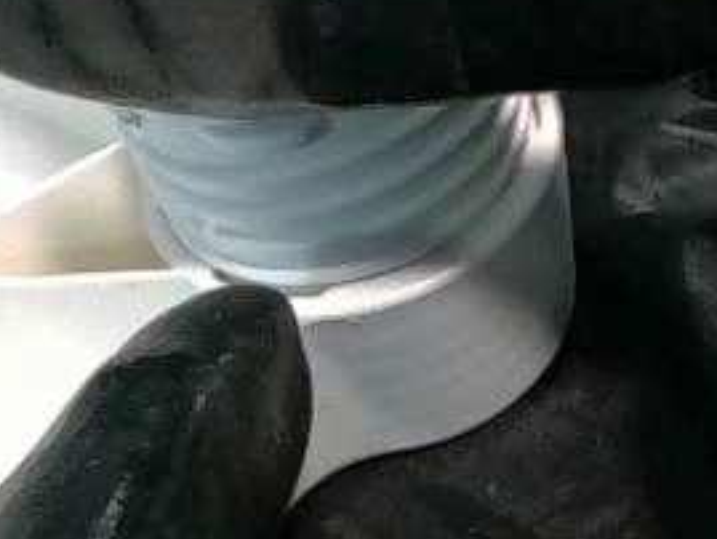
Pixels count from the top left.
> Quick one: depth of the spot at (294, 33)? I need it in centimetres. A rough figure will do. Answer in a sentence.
From the lens, the spot at (294, 33) is about 8 centimetres away.
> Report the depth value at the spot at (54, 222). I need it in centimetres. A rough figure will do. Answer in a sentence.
From where the picture was taken, the spot at (54, 222) is about 15 centimetres away.
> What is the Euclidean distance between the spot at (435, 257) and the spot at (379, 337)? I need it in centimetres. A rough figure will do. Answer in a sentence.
The spot at (435, 257) and the spot at (379, 337) are 1 centimetre apart.
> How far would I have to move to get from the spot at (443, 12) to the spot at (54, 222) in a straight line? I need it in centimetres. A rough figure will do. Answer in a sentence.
The spot at (443, 12) and the spot at (54, 222) sit about 8 centimetres from each other.
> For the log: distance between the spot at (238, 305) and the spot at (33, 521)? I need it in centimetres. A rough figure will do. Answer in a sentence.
Measured point to point, the spot at (238, 305) and the spot at (33, 521) are 3 centimetres apart.
